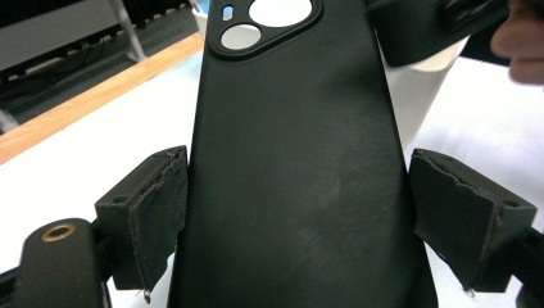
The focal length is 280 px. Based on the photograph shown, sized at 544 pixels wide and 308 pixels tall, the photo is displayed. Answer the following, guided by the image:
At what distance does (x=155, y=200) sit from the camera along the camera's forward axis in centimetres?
7.3

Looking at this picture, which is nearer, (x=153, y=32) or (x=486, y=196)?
(x=486, y=196)

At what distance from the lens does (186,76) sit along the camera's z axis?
40.2cm

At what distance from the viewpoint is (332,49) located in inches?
4.99

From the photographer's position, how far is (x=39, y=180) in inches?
11.09

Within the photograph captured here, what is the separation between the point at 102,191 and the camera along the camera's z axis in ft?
0.88

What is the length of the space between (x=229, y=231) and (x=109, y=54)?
6.995ft

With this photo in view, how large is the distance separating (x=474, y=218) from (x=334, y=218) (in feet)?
0.12

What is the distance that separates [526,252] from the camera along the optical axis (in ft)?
0.20

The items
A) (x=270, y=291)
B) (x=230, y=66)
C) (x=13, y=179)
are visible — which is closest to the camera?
(x=270, y=291)

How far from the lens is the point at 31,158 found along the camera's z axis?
30.4cm

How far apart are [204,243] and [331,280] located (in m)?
0.04

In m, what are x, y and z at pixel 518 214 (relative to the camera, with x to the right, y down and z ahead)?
(0.054, 0.013, 0.061)

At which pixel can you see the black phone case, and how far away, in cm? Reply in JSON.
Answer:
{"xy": [295, 167], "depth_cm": 9.9}

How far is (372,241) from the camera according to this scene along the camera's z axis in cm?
8.5

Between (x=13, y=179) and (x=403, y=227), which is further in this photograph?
(x=13, y=179)

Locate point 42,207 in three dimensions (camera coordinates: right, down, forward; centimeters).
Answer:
(-21.4, 4.9, 25.8)

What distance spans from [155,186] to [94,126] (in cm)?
32.5
